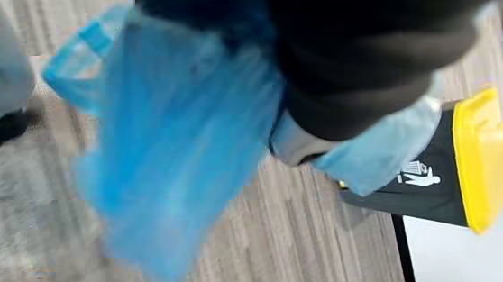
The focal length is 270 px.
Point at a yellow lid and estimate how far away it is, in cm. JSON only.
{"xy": [480, 130], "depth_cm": 68.2}
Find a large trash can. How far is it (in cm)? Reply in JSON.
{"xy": [456, 184], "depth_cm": 66.5}
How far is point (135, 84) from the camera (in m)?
0.095
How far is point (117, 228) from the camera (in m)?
0.129
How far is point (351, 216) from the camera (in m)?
1.077
